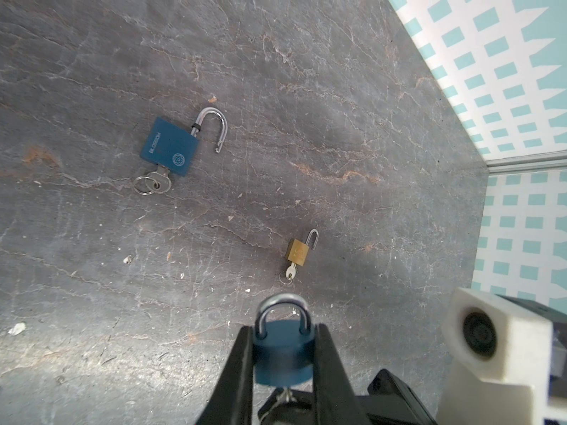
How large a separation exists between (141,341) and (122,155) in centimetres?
14.8

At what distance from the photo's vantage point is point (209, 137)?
0.762 feet

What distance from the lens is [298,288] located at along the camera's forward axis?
0.298 m

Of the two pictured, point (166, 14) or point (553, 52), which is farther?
point (553, 52)

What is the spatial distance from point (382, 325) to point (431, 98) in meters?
0.424

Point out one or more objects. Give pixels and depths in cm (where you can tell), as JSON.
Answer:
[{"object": "small blue padlock", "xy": [282, 358], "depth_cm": 7.7}, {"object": "little brass padlock", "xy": [297, 251], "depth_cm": 28.4}, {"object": "big blue square padlock", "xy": [169, 145], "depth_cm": 19.8}, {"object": "silver key", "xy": [287, 395]}]

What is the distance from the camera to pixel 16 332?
0.161 meters

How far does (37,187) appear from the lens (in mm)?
164

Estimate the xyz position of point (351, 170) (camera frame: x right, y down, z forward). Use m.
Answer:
(0.100, -0.059, 0.350)

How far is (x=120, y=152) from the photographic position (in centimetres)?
19.1

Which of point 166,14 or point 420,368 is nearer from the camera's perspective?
point 166,14

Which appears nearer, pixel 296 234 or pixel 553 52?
pixel 296 234

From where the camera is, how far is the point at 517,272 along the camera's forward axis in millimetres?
592

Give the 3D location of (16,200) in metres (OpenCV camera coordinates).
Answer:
(-0.183, -0.008, 0.159)

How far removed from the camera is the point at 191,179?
223 mm

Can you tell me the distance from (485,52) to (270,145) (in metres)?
0.499

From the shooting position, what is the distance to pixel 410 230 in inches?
17.48

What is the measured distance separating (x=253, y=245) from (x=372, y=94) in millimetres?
297
